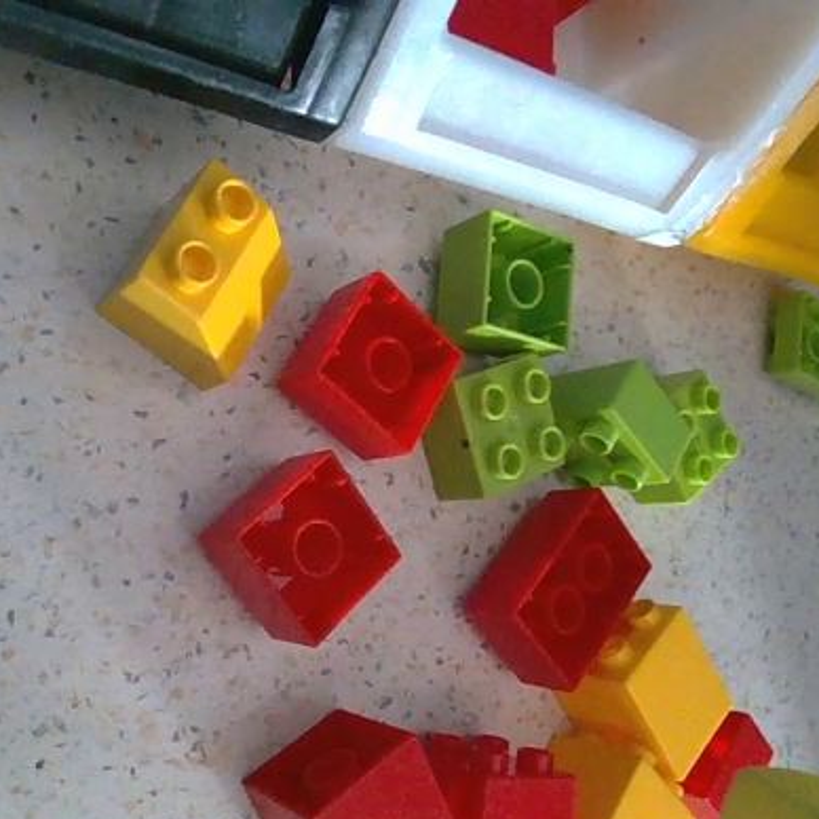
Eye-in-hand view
> If a curtain were drawn across the photo starting from the right edge, would the yellow-orange lego @ x=197, y=294 be hidden before the centre is?
no
> A tight bounding box around the yellow-orange lego @ x=197, y=294 must grow to also include the red lego @ x=370, y=370. Which side edge has to be pushed outward, the left or right one?
right
